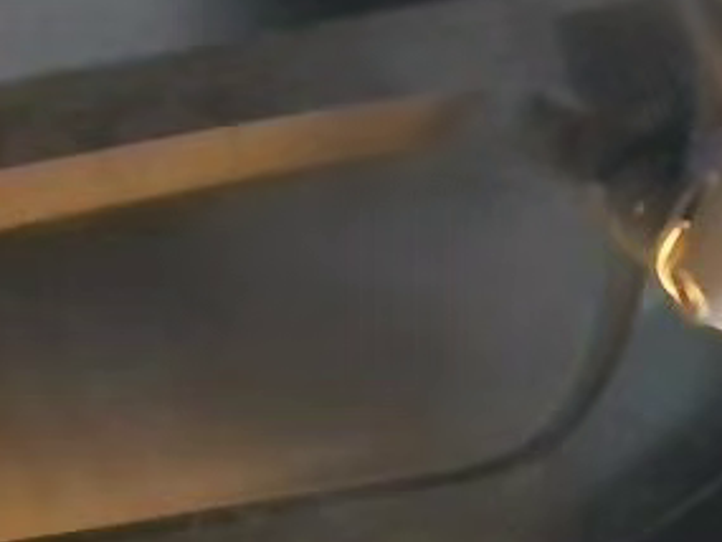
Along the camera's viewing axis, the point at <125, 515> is 9.1 centimetres out.
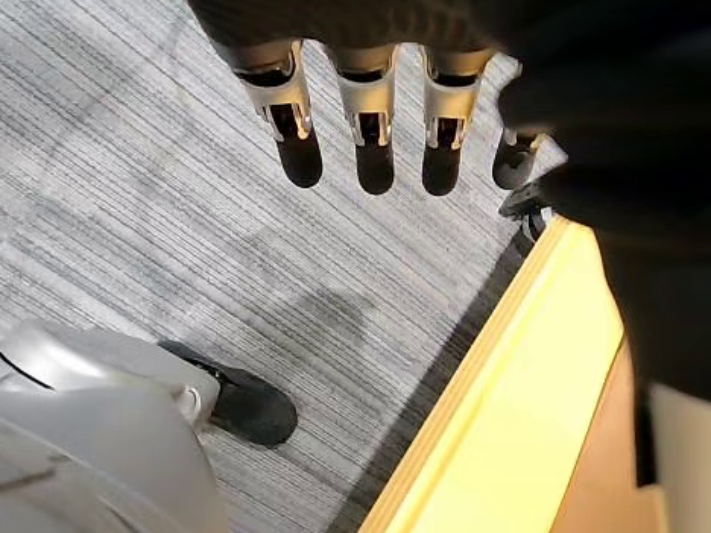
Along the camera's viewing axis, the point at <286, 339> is 57.4 centimetres out.
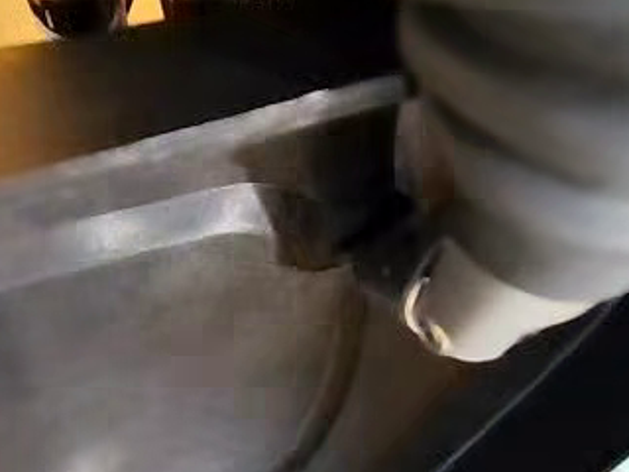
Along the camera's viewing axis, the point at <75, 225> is 8.4 centimetres out.
